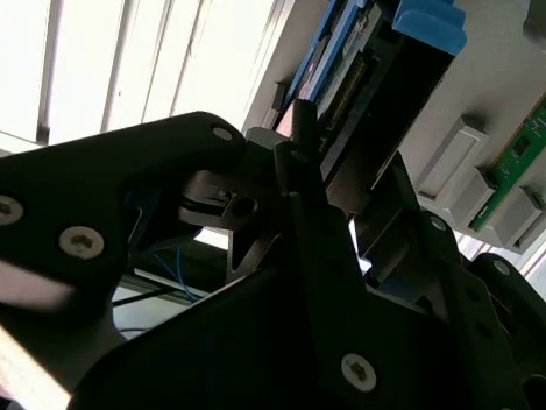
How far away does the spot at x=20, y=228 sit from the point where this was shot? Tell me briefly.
About 68 mm from the camera.
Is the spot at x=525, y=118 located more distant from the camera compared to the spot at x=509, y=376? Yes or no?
Yes
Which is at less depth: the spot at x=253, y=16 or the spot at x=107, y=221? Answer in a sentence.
Pretty sure it's the spot at x=107, y=221.
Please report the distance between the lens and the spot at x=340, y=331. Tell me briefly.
Roughly 71 mm.
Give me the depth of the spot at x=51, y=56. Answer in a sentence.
It's about 285 mm away.
